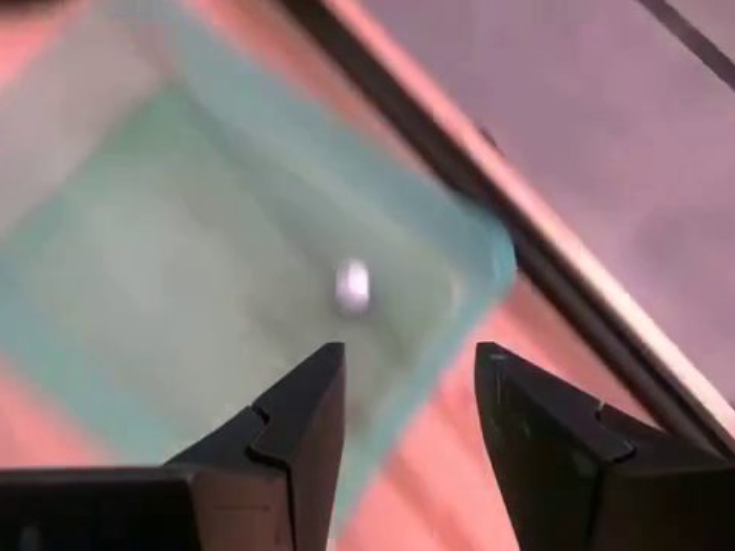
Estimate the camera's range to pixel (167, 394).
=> Depth: 27.1 cm.
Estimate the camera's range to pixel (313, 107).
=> Depth: 32.2 cm.
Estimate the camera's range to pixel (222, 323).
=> Depth: 28.4 cm.
